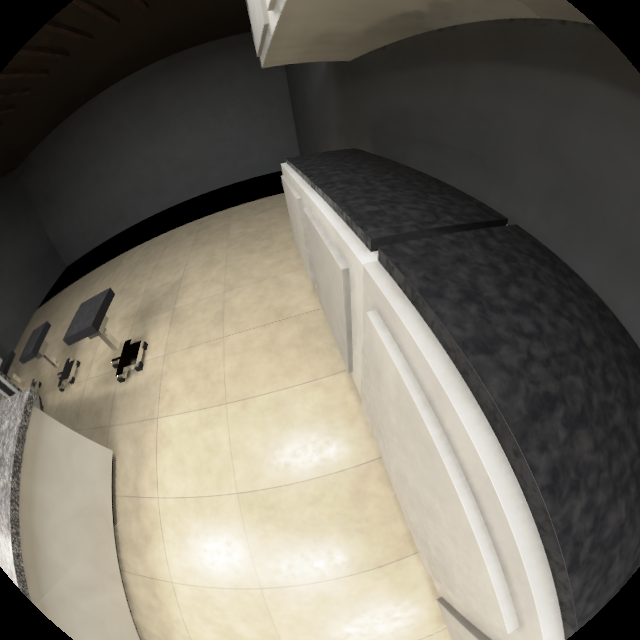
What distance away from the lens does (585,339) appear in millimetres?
358

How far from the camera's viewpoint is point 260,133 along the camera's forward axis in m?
4.70

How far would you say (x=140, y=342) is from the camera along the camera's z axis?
1832 mm

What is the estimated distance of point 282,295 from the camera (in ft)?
6.93

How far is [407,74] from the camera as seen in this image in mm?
1025

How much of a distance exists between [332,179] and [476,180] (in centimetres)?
85.2

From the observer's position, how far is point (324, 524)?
36.75 inches

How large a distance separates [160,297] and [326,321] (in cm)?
200.1

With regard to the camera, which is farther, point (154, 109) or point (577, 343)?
point (154, 109)

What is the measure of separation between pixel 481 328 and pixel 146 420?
2054mm

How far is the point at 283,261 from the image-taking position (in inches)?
97.38

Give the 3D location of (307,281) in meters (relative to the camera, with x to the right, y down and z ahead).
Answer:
(-0.114, -0.351, 2.198)

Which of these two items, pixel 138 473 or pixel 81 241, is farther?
pixel 81 241

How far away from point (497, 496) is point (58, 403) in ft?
11.83

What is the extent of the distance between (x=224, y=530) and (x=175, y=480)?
18.01 inches

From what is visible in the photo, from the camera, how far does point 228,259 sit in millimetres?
2682

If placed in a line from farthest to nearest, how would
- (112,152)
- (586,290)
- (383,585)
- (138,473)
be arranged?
1. (112,152)
2. (138,473)
3. (383,585)
4. (586,290)

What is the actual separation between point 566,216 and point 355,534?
1.78m

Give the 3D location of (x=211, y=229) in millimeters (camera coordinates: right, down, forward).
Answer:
(-1731, -1444, 3438)

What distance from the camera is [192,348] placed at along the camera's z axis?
5.999 ft

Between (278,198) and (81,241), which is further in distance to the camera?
(81,241)

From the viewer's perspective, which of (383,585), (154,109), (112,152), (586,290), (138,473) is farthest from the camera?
(112,152)

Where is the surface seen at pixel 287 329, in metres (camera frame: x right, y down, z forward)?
(-0.248, 0.072, 1.842)
